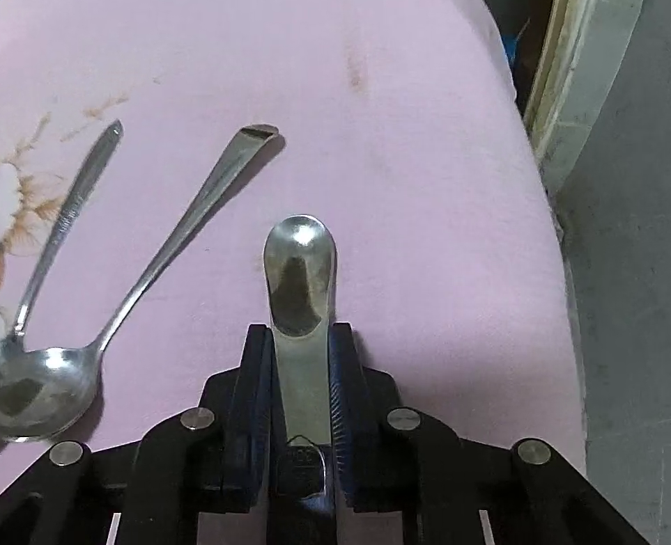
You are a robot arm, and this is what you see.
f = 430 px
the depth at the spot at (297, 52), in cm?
19.3
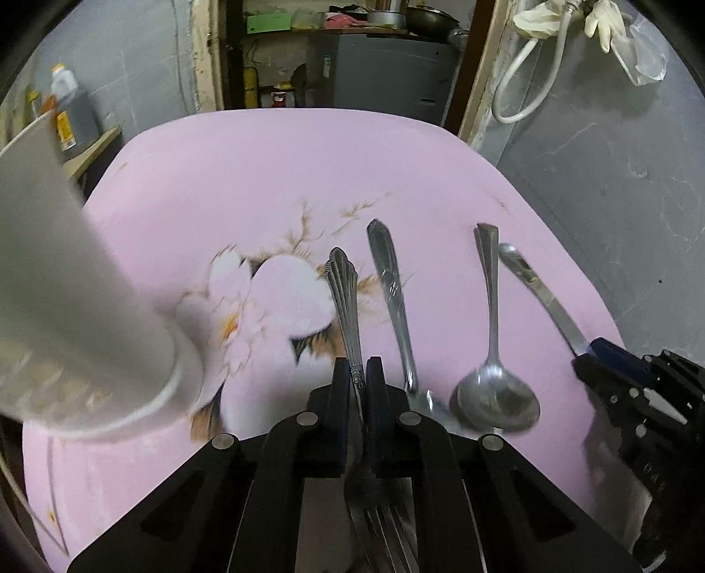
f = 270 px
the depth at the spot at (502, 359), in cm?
13.4
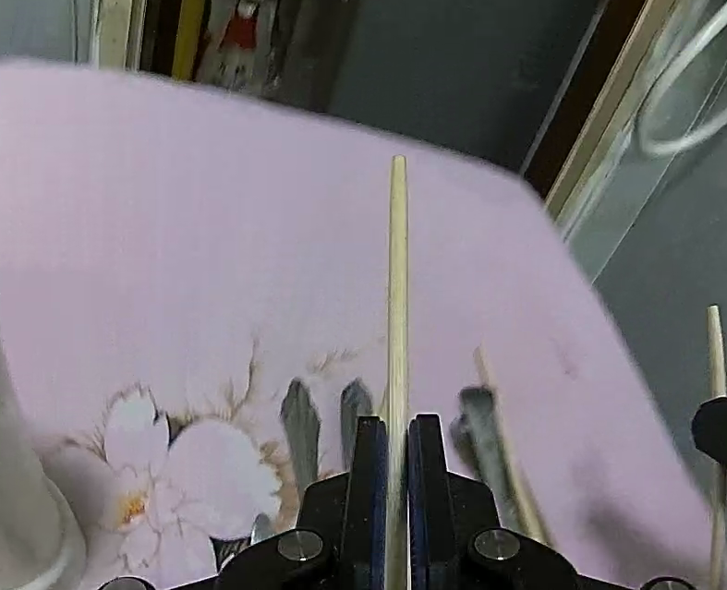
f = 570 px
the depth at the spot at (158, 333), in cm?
25.1
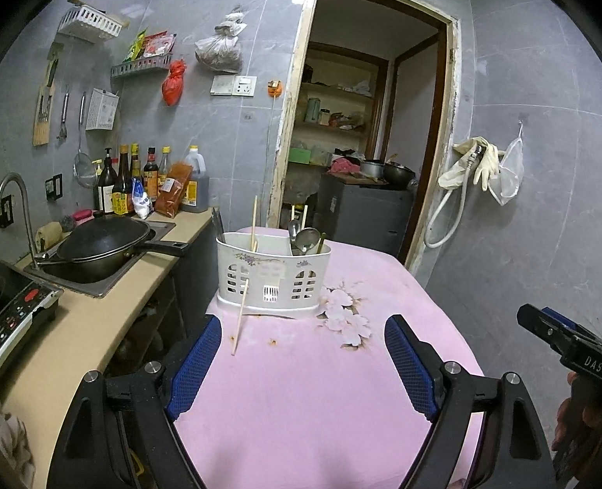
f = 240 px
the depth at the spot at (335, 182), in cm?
145.1
